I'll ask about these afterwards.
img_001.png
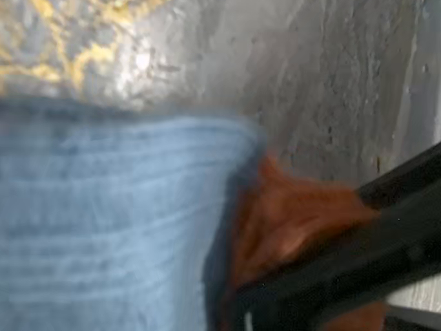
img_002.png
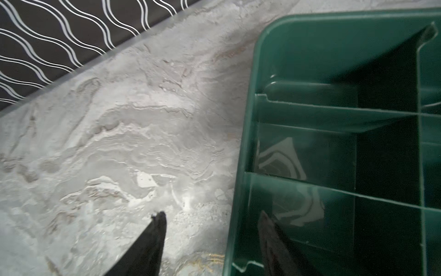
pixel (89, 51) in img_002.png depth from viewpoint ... 29.9 cm.
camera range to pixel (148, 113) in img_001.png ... 7.3 cm.
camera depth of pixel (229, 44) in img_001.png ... 8.2 cm.
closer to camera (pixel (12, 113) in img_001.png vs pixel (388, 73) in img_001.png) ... Pixel (12, 113) in img_001.png.
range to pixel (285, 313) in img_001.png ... 6.8 cm.
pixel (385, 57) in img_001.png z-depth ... 11.6 cm.
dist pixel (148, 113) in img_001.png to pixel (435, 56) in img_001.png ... 10.5 cm.
